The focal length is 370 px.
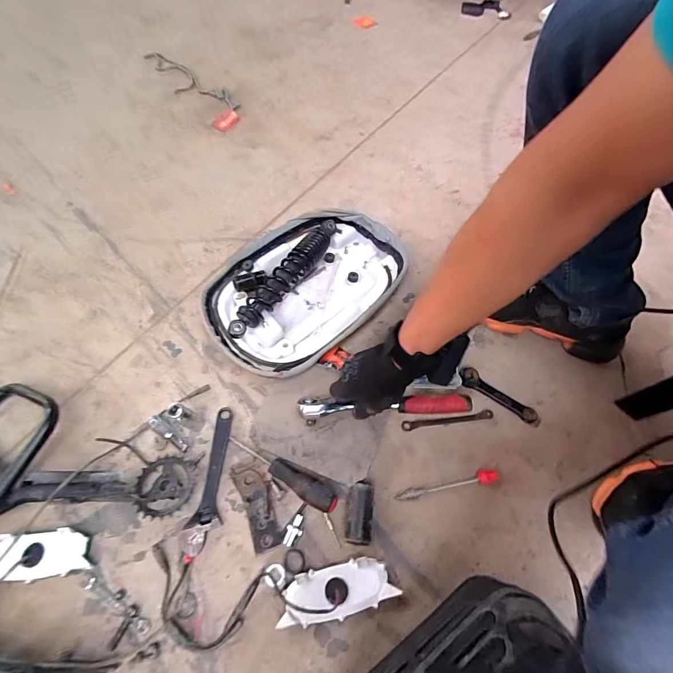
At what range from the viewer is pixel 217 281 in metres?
0.671

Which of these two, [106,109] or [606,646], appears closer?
[606,646]

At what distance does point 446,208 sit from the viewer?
778mm

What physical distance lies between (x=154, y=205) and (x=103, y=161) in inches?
9.99

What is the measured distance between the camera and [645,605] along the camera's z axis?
19.6 centimetres

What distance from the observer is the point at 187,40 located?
1.167m

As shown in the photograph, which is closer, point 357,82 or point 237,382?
point 237,382

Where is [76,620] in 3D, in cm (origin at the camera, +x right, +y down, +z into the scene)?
(-33.2, 36.3, 46.8)

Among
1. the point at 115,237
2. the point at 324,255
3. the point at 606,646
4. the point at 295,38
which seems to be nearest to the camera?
the point at 606,646

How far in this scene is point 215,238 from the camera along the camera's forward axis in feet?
2.511

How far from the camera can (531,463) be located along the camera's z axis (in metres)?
0.531

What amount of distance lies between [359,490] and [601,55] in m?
0.501

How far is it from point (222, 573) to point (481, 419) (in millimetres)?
425

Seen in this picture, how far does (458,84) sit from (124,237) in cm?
93.3

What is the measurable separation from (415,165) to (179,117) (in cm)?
65.7

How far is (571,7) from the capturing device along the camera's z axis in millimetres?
275

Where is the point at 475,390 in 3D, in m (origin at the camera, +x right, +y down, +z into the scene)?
(0.219, 0.084, 0.576)

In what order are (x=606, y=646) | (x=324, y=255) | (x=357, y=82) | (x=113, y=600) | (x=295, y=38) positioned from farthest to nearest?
(x=295, y=38) > (x=357, y=82) > (x=324, y=255) > (x=113, y=600) > (x=606, y=646)

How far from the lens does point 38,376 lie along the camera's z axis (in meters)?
0.628

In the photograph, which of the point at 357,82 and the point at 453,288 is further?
the point at 357,82

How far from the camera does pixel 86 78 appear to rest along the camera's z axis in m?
1.181

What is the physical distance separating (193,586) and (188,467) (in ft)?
0.495

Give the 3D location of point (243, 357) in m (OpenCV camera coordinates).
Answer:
(-0.150, 0.034, 0.591)
